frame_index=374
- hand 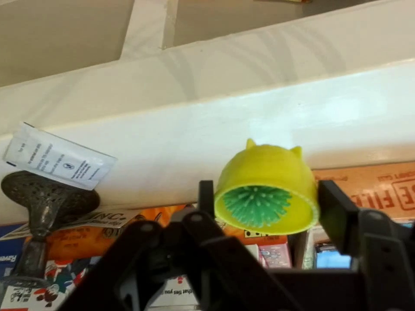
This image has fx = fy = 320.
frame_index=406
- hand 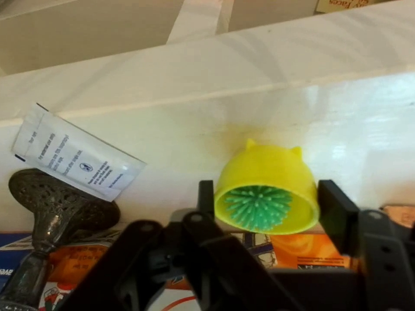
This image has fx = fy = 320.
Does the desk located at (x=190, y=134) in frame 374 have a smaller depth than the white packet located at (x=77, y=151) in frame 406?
no
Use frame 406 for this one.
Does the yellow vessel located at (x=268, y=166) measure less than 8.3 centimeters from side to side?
yes
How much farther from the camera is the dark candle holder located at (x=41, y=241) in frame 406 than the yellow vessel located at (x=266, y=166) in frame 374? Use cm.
9.0 centimeters
